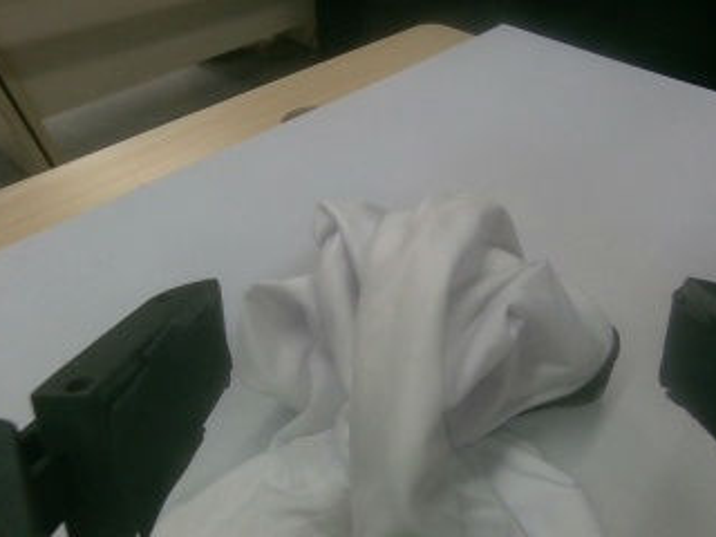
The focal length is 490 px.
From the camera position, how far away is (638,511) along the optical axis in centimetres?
17.2

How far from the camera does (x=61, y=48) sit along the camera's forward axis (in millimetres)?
1227

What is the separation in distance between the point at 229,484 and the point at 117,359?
13.0cm

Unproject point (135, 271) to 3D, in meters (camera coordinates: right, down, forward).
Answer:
(-0.120, 0.002, 0.271)

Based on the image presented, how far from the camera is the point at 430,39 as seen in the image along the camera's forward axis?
529mm

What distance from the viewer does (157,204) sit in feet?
1.017

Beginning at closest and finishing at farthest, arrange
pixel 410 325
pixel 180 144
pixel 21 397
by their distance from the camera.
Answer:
pixel 410 325 < pixel 21 397 < pixel 180 144

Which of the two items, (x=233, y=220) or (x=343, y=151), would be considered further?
(x=343, y=151)

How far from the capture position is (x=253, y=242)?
283mm

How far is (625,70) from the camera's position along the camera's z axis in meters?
0.419

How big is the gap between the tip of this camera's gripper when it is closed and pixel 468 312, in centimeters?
3.0

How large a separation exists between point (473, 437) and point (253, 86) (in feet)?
5.608

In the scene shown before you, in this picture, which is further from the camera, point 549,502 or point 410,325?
point 549,502

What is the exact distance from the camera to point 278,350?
0.588ft

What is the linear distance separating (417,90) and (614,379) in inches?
11.21

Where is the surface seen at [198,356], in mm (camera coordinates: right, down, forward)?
(-27, 15, 84)

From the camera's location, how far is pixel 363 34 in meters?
1.392

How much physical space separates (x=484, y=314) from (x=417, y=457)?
1.86 inches

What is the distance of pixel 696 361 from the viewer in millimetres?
78

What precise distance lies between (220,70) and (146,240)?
167.3cm

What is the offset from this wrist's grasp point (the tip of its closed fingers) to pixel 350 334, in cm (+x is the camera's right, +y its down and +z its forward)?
(-2.0, 1.4, 4.9)

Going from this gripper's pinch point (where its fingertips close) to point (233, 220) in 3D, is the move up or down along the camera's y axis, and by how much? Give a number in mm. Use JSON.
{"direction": "up", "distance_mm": 36}

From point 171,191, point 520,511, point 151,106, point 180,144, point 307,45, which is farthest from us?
point 307,45

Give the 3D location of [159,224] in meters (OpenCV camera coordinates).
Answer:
(-0.117, -0.026, 0.297)

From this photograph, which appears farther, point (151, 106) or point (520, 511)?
point (151, 106)

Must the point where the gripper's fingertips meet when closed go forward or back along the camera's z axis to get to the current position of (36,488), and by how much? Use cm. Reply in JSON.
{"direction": "back", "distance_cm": 5.4}

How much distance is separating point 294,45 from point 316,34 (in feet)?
1.269
